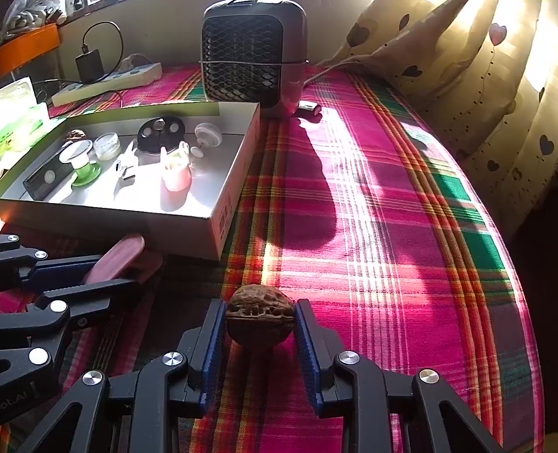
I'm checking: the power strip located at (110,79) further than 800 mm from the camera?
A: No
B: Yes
A: No
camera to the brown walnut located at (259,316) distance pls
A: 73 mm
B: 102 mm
B: 102 mm
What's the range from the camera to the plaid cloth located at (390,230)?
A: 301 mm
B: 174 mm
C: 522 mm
B: 174 mm
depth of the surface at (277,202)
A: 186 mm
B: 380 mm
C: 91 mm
A: 186 mm
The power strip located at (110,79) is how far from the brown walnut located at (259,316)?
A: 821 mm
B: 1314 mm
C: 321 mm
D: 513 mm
D: 513 mm
